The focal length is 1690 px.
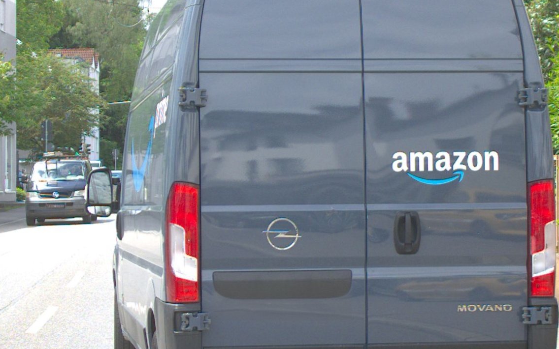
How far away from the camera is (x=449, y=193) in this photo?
8279 millimetres

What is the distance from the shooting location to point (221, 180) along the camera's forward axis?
8.08 m

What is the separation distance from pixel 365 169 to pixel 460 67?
0.69m

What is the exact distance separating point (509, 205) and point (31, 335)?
26.1 feet

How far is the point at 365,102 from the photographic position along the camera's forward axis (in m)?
8.24

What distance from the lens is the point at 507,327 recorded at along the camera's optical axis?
8346 millimetres

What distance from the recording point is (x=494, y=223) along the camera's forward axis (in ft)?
27.1

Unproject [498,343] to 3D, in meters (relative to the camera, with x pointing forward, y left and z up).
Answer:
(8.30, -1.07, -0.82)

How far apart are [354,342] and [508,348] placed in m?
0.77

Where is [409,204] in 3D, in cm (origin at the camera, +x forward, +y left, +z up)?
(830, -63, -15)

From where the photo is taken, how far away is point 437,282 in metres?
8.27

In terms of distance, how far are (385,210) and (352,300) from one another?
1.53 ft

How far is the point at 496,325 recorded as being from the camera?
27.3 ft

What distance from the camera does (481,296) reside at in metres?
8.32

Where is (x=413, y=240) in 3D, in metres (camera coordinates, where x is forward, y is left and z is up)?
(8.25, -0.65, -0.32)

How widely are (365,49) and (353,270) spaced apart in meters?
1.07

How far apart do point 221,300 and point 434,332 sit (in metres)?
1.09

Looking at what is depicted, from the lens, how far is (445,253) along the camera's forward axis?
27.2ft
